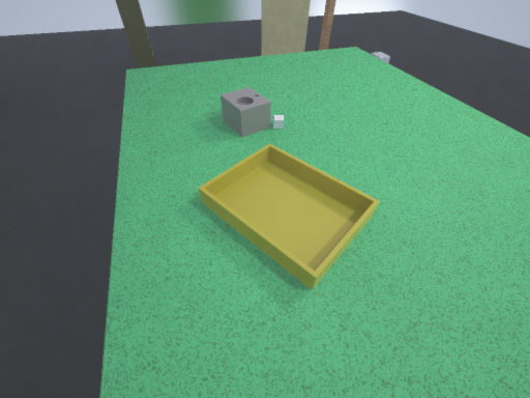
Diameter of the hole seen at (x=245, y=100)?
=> 37mm
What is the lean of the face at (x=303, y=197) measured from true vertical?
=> 90 deg
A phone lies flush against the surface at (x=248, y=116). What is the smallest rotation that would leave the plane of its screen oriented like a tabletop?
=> 90 deg
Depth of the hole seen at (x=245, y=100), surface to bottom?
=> 12mm
